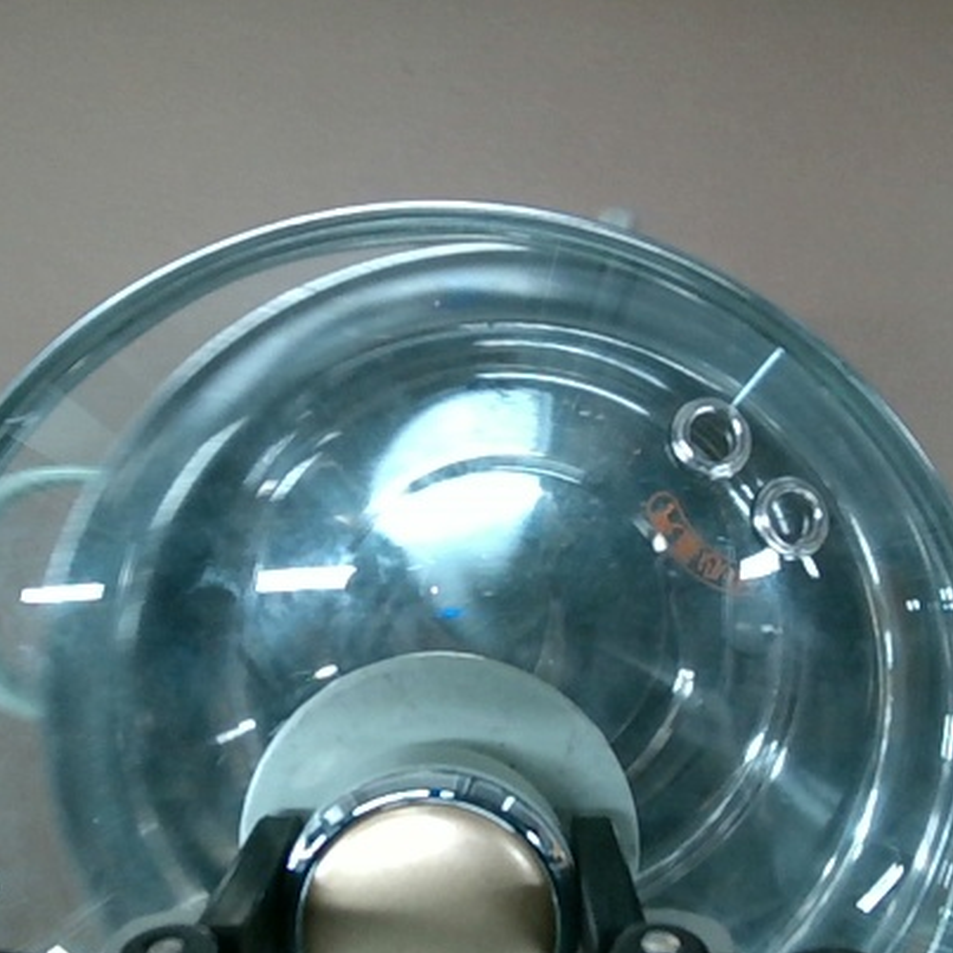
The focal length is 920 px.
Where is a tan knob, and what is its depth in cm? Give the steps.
Position in the image: (429, 923)
Opposite edges: (301, 928), (554, 928)
Size in the image = 554 − 301 = 253 px
Actual size ≈ 3.8 cm
Distance = focal length × actual size ÷ size in the image = 920 × 3.8 ÷ 253 = 13.8 cm
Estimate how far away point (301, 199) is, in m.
0.36
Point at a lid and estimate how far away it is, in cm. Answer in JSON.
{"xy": [377, 436], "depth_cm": 22.8}
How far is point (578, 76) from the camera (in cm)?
35.3
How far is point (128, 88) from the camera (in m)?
0.35
